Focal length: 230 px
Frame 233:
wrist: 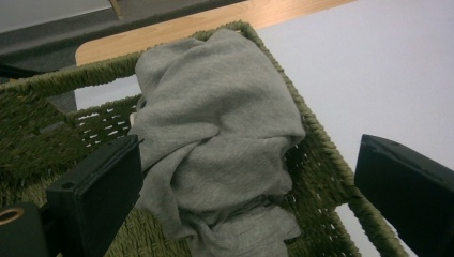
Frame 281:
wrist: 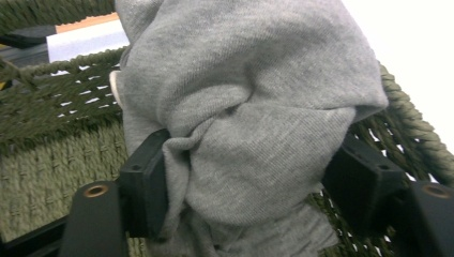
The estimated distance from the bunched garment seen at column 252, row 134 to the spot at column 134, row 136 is 0.048 m.
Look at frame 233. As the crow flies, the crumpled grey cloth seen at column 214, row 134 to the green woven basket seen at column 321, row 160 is 0.072 m.
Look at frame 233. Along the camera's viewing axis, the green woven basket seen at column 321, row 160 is 0.148 m out.
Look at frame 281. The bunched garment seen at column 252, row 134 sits 0.070 m from the camera.
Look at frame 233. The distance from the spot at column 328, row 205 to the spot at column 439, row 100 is 0.266 m.
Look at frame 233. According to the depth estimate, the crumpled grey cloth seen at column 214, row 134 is 0.130 m from the camera.
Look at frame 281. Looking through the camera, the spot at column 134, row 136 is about 0.090 m away.
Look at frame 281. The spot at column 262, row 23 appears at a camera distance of 0.067 m.
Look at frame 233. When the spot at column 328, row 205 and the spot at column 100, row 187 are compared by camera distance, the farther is the spot at column 328, row 205.
